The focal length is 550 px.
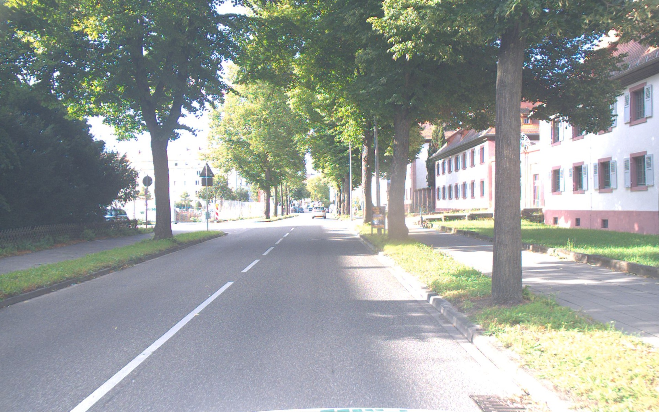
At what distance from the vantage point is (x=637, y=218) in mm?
26245

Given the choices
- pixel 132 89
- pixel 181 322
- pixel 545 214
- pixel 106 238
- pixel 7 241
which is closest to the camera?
pixel 181 322

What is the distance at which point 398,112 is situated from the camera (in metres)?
17.7

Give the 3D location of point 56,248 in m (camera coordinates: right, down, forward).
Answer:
(-9.64, 1.50, 19.23)

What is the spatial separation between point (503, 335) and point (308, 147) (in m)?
59.3

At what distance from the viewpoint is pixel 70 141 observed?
86.3ft

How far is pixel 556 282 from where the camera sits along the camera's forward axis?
31.7 ft

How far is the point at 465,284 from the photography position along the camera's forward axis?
9117 millimetres

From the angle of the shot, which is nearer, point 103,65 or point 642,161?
point 103,65

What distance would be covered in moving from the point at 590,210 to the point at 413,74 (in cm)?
1790

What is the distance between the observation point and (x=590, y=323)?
244 inches

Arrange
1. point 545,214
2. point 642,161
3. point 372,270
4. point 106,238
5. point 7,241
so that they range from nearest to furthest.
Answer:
point 372,270 → point 7,241 → point 106,238 → point 642,161 → point 545,214

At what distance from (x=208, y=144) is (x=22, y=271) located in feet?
144

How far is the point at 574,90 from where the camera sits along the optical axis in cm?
1568

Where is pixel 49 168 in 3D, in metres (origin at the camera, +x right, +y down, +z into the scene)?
(-11.50, -1.31, 22.31)

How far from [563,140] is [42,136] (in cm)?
2866

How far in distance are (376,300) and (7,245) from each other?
13227mm

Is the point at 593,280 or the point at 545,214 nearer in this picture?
the point at 593,280

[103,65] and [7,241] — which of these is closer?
[7,241]

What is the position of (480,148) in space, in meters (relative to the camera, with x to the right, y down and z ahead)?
(13.62, -4.81, 51.91)

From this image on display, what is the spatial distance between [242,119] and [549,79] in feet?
141

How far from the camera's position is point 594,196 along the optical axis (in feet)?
99.8

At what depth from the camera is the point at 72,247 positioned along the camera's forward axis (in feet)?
64.8
